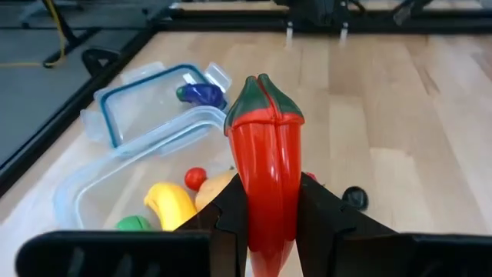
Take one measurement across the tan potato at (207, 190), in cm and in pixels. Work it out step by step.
Physical size: about 5.0 cm
Edges: (195, 202), (231, 169)
Size in the image = sqrt((231 - 195)^2 + (202 - 169)^2) = 49 px
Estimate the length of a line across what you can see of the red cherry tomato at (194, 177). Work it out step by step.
Physical size: about 2.5 cm
Edges: (188, 186), (202, 167)
Size in the image = sqrt((202 - 188)^2 + (186 - 167)^2) = 24 px
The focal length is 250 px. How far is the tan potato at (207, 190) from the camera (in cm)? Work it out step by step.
Distance from the camera = focal length * physical size / size in the image = 250 * 5.0 / 49 = 25.5 cm
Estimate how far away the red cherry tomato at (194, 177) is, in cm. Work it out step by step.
Distance from the camera = focal length * physical size / size in the image = 250 * 2.5 / 24 = 26.0 cm
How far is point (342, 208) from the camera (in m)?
0.071
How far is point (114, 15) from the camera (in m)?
2.836
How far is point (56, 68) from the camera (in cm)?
208.9
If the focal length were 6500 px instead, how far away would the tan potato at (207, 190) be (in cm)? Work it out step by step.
Distance from the camera = focal length * physical size / size in the image = 6500 * 5.0 / 49 = 663.3 cm
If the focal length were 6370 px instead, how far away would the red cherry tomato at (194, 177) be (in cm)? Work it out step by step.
Distance from the camera = focal length * physical size / size in the image = 6370 * 2.5 / 24 = 663.5 cm
